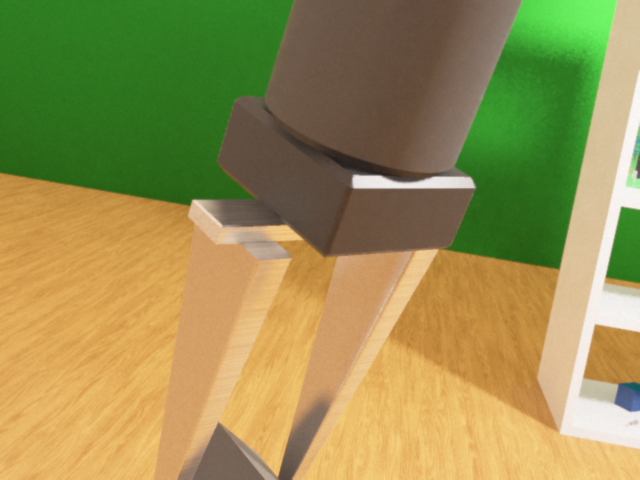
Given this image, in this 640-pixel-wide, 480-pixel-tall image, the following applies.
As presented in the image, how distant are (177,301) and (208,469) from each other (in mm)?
1642

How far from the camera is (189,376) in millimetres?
273

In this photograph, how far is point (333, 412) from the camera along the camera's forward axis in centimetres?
32.0

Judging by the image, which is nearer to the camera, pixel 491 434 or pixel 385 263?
pixel 385 263

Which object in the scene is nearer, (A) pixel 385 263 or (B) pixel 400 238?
(B) pixel 400 238

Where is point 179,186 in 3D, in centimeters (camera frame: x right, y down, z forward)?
(-50.8, -19.3, 315.0)

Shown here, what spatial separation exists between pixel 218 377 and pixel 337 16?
0.112 meters

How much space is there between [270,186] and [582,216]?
1459 mm

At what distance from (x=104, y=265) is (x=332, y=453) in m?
1.050

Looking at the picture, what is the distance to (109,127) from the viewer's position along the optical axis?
3142 mm

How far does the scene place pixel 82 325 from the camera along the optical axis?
5.480ft

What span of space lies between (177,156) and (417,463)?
205.4 cm

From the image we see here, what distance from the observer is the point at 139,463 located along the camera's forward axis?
115.5 cm

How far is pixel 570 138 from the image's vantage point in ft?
9.740

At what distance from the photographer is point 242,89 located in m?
3.065

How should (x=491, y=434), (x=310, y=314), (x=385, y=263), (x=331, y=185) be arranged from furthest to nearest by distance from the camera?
(x=310, y=314)
(x=491, y=434)
(x=385, y=263)
(x=331, y=185)

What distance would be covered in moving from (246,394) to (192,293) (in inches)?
47.77

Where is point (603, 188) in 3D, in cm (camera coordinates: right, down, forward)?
(48.5, -8.8, 149.3)

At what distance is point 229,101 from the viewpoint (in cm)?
307.8

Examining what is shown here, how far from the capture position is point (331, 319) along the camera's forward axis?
314 millimetres

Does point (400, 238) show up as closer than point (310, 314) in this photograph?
Yes

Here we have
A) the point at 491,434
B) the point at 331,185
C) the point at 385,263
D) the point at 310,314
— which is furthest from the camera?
the point at 310,314

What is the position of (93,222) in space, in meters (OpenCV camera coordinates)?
(-0.680, -0.053, 2.617)
